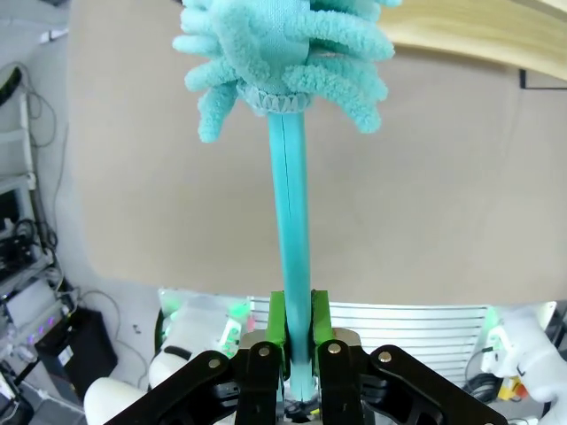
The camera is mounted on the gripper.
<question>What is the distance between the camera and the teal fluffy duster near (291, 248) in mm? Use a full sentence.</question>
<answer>The distance from the camera to the teal fluffy duster near (291, 248) is 115 millimeters.</answer>
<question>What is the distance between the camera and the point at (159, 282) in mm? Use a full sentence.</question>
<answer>The distance from the camera to the point at (159, 282) is 584 millimeters.</answer>
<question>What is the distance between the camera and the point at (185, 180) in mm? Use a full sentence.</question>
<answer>The distance from the camera to the point at (185, 180) is 506 millimeters.</answer>
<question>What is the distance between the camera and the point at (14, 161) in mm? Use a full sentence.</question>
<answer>The distance from the camera to the point at (14, 161) is 1464 millimeters.</answer>
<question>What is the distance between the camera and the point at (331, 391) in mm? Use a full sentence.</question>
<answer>The distance from the camera to the point at (331, 391) is 87 millimeters.</answer>
